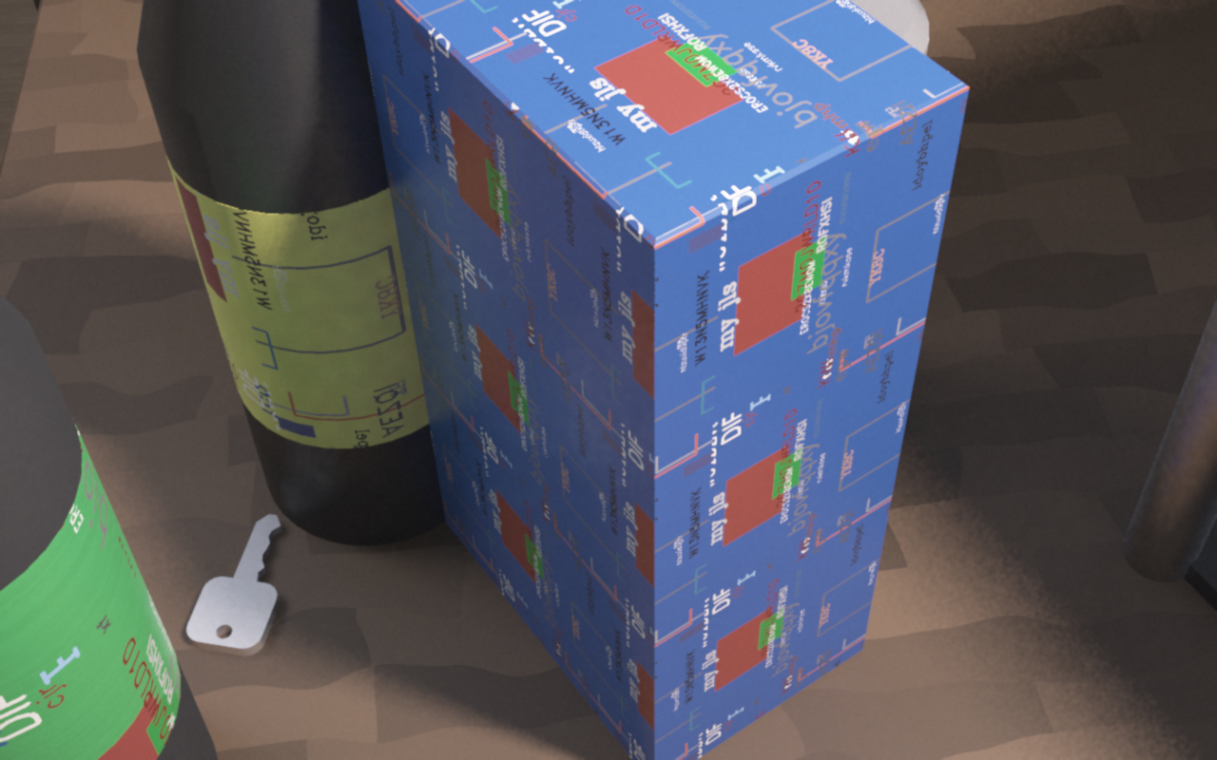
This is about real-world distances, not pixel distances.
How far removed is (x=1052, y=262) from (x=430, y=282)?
0.22 meters

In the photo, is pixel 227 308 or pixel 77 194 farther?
pixel 77 194

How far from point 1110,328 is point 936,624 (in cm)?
11.6

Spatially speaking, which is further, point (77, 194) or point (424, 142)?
point (77, 194)

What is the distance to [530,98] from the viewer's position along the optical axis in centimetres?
25.0

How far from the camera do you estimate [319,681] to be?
1.234 ft

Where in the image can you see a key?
(239, 600)

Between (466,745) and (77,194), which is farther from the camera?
(77,194)

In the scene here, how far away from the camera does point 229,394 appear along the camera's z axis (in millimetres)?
436

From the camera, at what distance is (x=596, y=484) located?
295 millimetres

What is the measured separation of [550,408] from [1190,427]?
0.493 ft

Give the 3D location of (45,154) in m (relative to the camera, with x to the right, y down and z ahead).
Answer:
(-0.181, -0.073, 0.506)

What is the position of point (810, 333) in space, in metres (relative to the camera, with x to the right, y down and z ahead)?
(0.035, -0.008, 0.269)

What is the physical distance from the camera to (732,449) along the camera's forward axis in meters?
0.28

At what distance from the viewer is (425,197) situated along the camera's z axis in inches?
11.91

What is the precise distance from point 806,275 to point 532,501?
100 mm

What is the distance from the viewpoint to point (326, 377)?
1.156 feet

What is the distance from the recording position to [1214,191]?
48.2 centimetres
